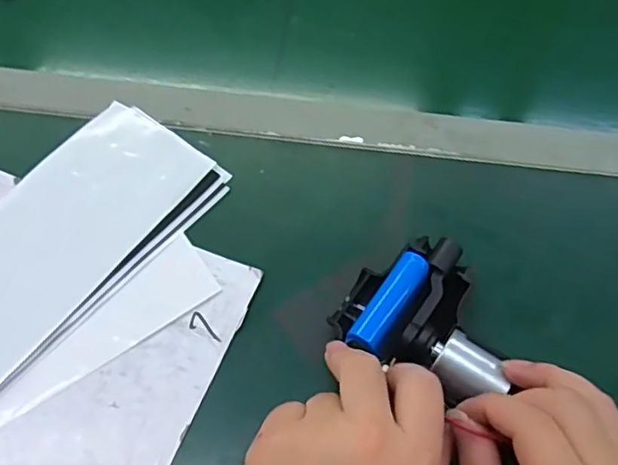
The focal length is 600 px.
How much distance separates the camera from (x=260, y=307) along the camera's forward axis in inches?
15.44

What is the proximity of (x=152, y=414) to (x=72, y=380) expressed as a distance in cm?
5.6

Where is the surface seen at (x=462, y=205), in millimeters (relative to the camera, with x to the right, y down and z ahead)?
(114, -20, 442)

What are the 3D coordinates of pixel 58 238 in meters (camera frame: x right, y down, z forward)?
(-0.172, 0.004, 0.410)

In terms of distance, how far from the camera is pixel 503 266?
418 mm

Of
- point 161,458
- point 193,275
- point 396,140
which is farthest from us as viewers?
point 396,140

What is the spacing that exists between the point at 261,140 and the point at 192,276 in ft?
0.408

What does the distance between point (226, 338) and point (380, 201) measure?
152 mm

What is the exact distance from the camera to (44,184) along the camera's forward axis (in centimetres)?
42.6

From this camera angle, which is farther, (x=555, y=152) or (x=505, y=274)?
(x=555, y=152)

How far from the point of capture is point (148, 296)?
15.53 inches

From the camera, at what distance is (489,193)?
1.461ft

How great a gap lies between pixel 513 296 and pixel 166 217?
24.6 centimetres

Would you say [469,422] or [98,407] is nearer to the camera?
[469,422]

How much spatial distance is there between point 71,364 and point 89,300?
43 mm

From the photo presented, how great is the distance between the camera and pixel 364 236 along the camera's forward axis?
430 millimetres

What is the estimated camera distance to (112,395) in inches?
14.34

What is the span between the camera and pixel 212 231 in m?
0.421

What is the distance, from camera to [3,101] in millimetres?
470

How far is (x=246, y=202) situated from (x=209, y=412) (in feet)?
0.494

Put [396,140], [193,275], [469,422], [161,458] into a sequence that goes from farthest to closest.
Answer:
1. [396,140]
2. [193,275]
3. [161,458]
4. [469,422]

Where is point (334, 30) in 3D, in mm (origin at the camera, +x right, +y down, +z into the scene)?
(41, -329, 976)
